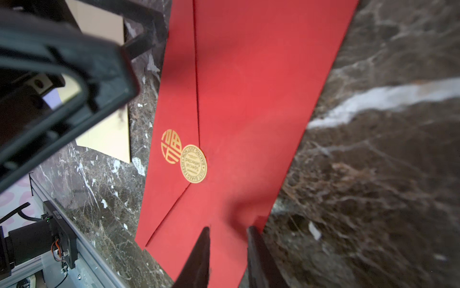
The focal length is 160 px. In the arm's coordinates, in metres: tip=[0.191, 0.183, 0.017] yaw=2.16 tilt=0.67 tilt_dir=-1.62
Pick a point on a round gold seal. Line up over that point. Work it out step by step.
Round gold seal: pixel (194, 165)
Going straight down, the gripper lands at: (237, 227)
Error right in the picture ≈ -0.036 m
Error up in the picture ≈ 0.035 m
Picture right, in the arm's axes = (cos(yaw), sin(yaw)) = (cos(2.16), sin(2.16)) = (-0.556, 0.831)
Picture up, in the arm's axes = (-sin(yaw), cos(yaw)) = (-0.831, -0.556)
Move = error right × picture right + error up × picture up = -0.036 × (-0.556, 0.831) + 0.035 × (-0.831, -0.556) = (-0.009, -0.049) m
Goal = tip + move = (0.191, 0.183) + (-0.009, -0.049) = (0.182, 0.134) m
Length of the move = √((-0.009)² + (-0.049)²) = 0.050 m
Lined up already (within 0.02 m)? 0.050 ≥ 0.02, so no
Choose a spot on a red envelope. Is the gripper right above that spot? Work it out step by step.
Red envelope: pixel (250, 56)
Going straight down, the gripper lands at: (237, 227)
Error right in the picture ≈ 0.008 m
Error up in the picture ≈ 0.095 m
Picture right, in the arm's axes = (cos(yaw), sin(yaw)) = (cos(2.16), sin(2.16)) = (-0.556, 0.831)
Picture up, in the arm's axes = (-sin(yaw), cos(yaw)) = (-0.831, -0.556)
Move = error right × picture right + error up × picture up = 0.008 × (-0.556, 0.831) + 0.095 × (-0.831, -0.556) = (-0.083, -0.046) m
Goal = tip + move = (0.191, 0.183) + (-0.083, -0.046) = (0.108, 0.137) m
Length of the move = √((-0.083)² + (-0.046)²) = 0.095 m
Lined up (within 0.02 m)? 0.095 ≥ 0.02, so no
